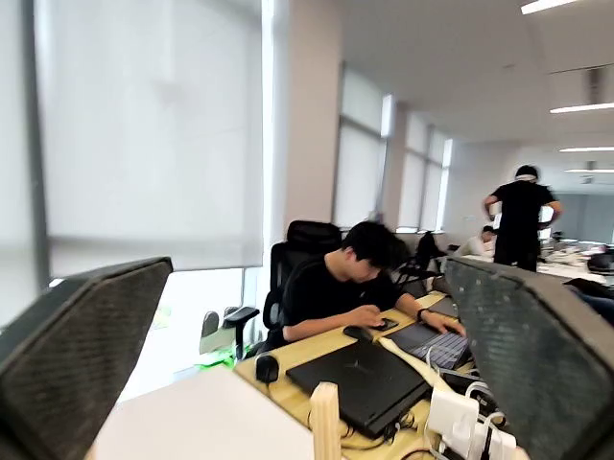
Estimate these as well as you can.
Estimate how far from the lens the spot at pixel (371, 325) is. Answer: About 1.121 meters from the camera.
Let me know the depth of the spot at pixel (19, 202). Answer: Maybe 1.118 meters.
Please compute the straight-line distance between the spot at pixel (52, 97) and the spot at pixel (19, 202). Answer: Roughly 0.447 meters.
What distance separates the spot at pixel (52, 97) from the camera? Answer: It's 1.170 meters away.
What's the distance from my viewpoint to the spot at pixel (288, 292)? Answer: 1.207 meters.
